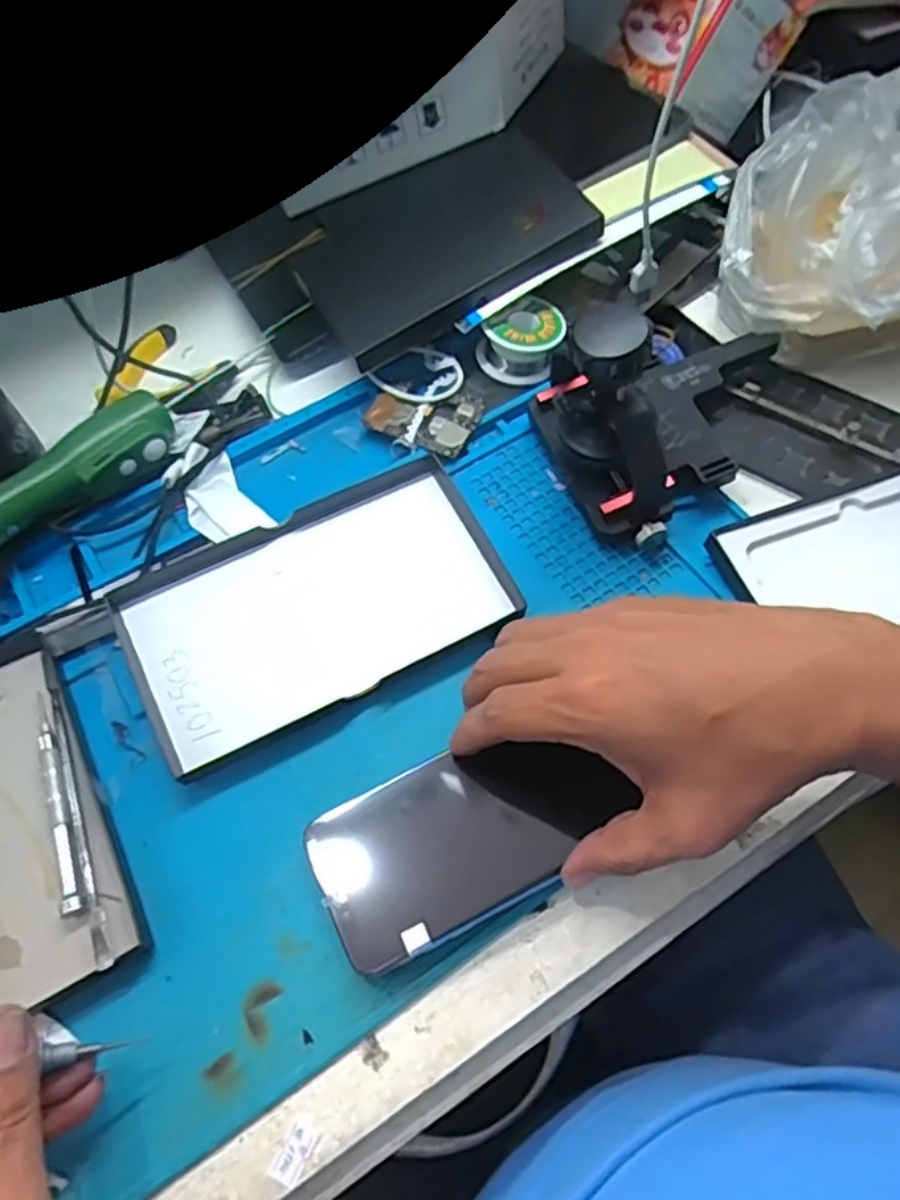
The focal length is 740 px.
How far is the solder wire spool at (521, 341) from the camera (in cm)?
48.2
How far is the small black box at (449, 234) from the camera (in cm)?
46.9
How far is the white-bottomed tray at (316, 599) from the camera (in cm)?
40.3
